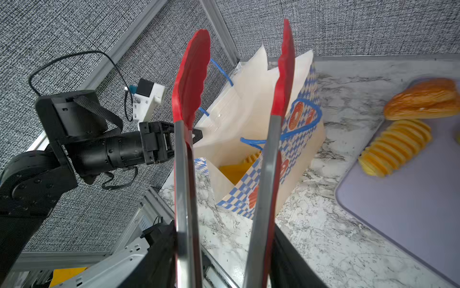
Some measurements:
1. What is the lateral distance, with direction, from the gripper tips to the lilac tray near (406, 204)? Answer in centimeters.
My estimate is 36.5 centimeters right.
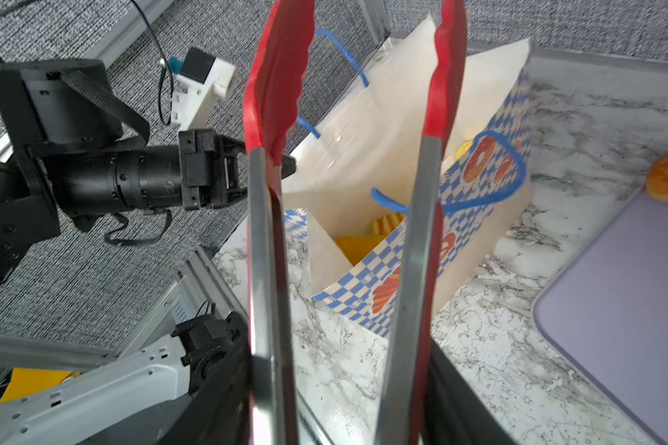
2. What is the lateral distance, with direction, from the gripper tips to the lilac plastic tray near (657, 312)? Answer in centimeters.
My estimate is 35.9 centimeters right.
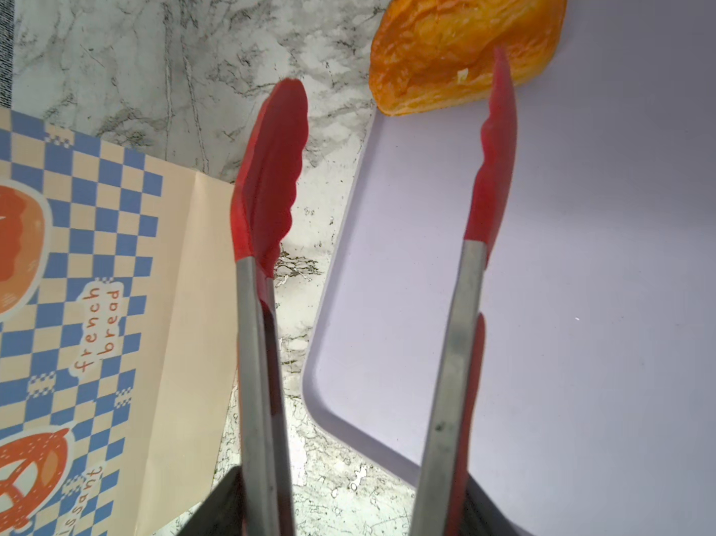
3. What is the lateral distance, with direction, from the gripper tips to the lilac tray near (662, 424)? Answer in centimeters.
My estimate is 16.7 centimeters right.
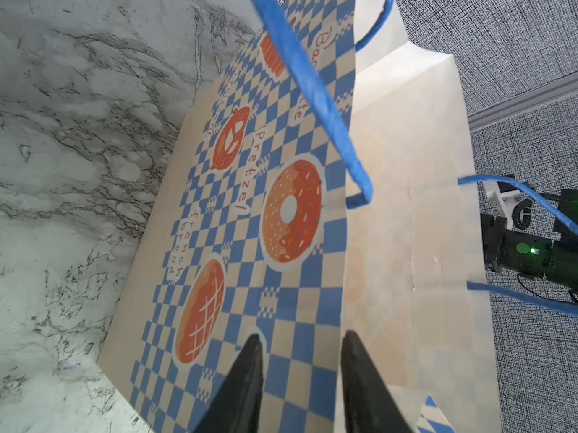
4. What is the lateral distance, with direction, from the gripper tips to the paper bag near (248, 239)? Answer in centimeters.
My estimate is 2.2 centimeters left.
